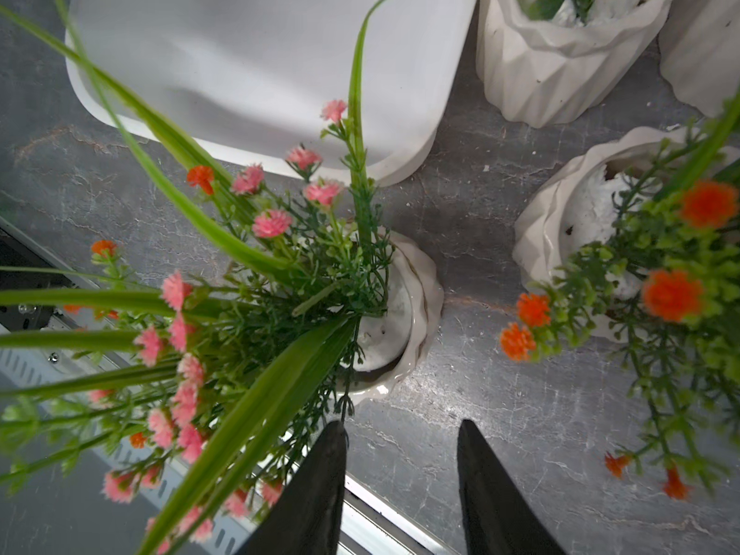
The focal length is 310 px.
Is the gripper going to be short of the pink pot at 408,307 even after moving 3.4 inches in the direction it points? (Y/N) N
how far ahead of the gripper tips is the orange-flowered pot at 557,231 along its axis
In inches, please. about 2.6 inches
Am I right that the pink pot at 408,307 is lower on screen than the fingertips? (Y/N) N
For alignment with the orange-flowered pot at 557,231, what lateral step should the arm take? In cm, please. 6.6 centimetres right
